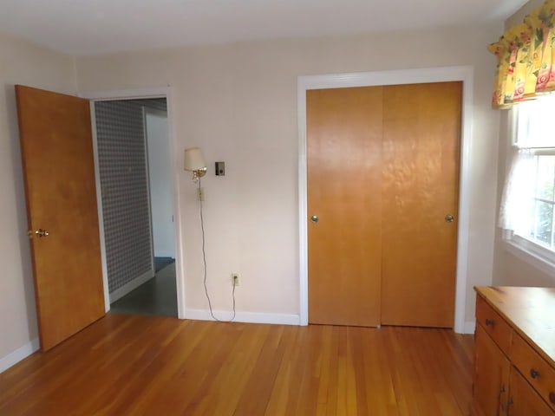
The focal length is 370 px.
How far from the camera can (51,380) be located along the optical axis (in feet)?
8.23

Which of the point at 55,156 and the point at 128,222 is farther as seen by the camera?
the point at 128,222

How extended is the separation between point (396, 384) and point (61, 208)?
111 inches

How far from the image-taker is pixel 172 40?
297 centimetres

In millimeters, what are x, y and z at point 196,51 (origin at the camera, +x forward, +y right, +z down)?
(3127, -683, -1319)

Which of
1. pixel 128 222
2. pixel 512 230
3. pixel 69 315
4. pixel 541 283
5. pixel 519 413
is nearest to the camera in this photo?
pixel 519 413

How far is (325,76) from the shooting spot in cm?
295

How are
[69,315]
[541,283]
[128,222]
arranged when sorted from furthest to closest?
1. [128,222]
2. [69,315]
3. [541,283]

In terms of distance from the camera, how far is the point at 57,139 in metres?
2.96

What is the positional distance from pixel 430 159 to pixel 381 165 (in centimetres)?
38

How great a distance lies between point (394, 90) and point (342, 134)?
0.52m

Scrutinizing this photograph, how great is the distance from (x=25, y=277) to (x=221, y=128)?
192cm

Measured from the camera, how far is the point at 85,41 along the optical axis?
2.93m

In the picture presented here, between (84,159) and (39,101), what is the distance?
609mm

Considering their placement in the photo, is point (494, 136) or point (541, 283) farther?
point (494, 136)

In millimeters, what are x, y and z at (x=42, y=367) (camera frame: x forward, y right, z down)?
(2684, -1702, 1151)

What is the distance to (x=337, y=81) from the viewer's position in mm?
2939

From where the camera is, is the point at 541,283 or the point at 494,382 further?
the point at 541,283

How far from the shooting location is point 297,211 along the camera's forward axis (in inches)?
123

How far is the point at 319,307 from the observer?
3.22m

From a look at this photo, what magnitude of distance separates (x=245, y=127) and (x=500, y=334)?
2.29m

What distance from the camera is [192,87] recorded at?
10.4 ft

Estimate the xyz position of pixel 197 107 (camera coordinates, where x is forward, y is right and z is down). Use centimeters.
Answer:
(317, -69, -86)
